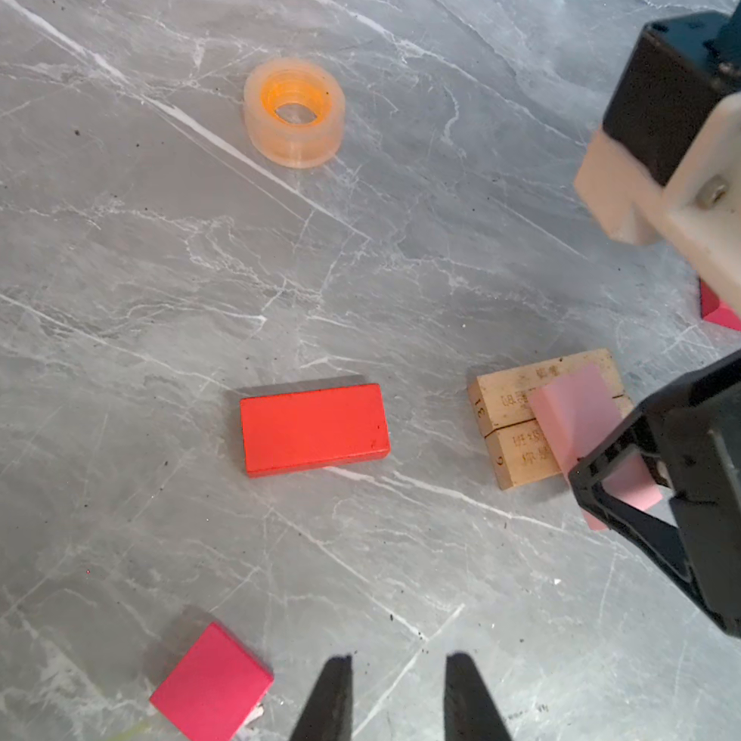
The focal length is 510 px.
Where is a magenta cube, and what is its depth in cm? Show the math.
Position in the image: (211, 687)
Opposite edges: (181, 658), (247, 720)
Span in the image = sqrt((247 - 181)^2 + (720 - 658)^2) = 91 px
Physical span: about 3.1 cm
Depth = focal length * physical span / span in the image = 510 * 3.1 / 91 = 17.4 cm
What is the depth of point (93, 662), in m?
0.186
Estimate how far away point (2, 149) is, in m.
0.240
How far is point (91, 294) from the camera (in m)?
0.227
